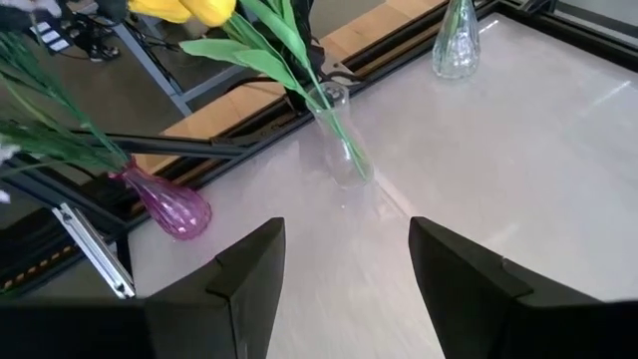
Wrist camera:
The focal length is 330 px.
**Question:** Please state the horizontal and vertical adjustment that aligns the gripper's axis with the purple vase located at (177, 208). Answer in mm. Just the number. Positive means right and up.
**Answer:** (-196, -134)

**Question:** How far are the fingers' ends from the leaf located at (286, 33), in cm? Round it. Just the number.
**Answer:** 25

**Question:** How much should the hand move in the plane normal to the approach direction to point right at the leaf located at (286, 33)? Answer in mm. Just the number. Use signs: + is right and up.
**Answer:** (-40, 75)

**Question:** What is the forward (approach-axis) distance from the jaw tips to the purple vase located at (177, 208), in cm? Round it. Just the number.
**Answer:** 29

